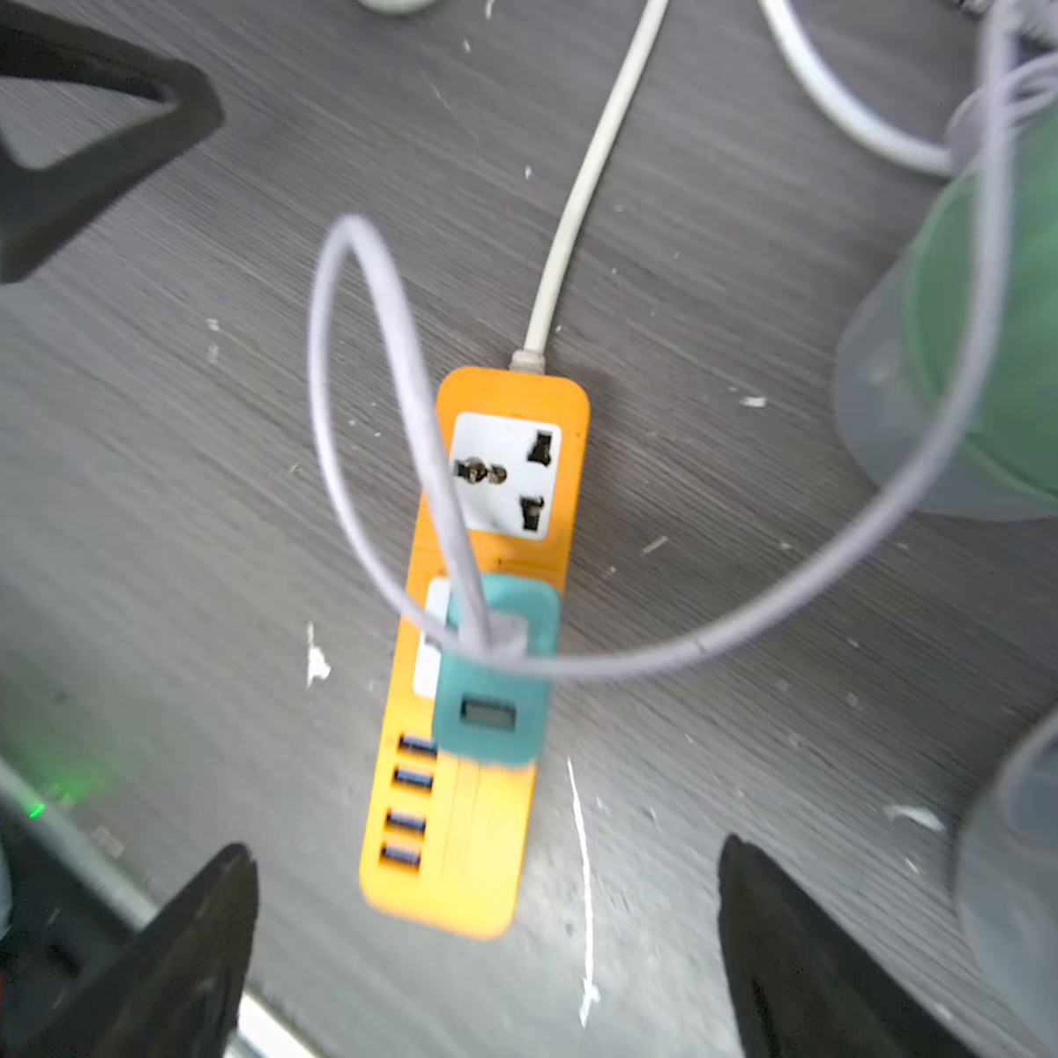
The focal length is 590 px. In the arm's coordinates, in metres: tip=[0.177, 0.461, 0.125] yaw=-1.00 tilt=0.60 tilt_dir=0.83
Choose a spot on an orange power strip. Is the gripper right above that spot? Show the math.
Orange power strip: at (462, 878)
Where the gripper would land: (554, 736)
Offset right in the image ~ -0.023 m
Offset up in the image ~ -0.030 m
Image right, in the arm's axes = (cos(yaw), sin(yaw)) = (cos(-1.00), sin(-1.00)) = (0.540, -0.841)
Image up, in the arm's axes = (-sin(yaw), cos(yaw)) = (0.841, 0.540)
Move = offset right * image right + offset up * image up = -0.023 * (0.540, -0.841) + (-0.030) * (0.841, 0.540) = (-0.038, 0.003) m
New position = tip + move = (0.177, 0.461) + (-0.038, 0.003) = (0.139, 0.464) m
Distance to move = sqrt((-0.038)**2 + 0.003**2) = 0.038 m
Lined up (within 0.02 m)? 0.038 >= 0.02, so no
